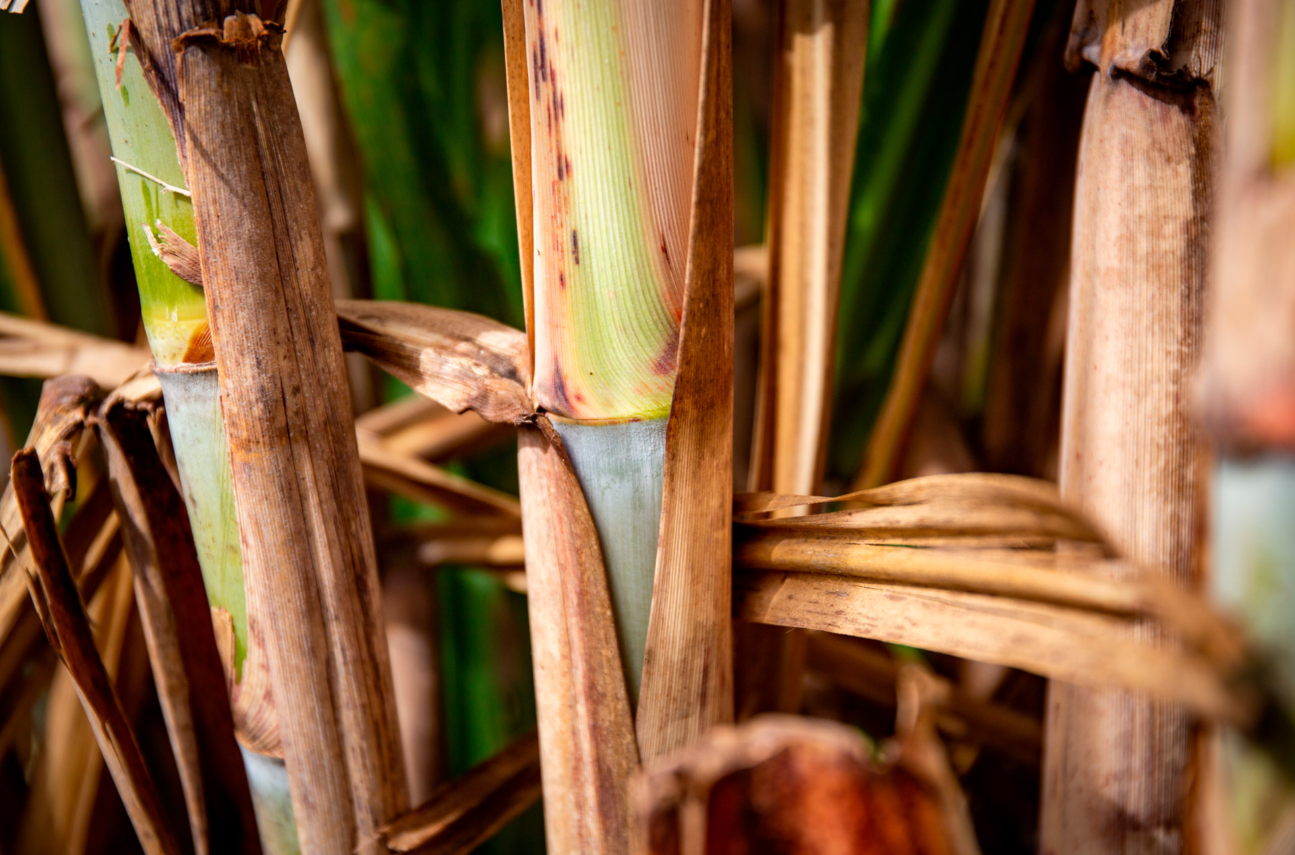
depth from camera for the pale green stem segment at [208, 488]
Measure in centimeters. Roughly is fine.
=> Looks like 22 centimeters.
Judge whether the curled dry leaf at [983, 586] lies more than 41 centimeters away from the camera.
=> no
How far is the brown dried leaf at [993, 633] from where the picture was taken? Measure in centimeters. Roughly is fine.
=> It's roughly 17 centimeters from the lens.
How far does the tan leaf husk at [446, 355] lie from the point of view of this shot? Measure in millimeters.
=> It's roughly 212 millimeters from the lens.
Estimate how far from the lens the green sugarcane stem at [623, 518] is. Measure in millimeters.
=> I'd say 196 millimeters.
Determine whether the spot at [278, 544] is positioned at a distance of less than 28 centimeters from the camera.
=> yes
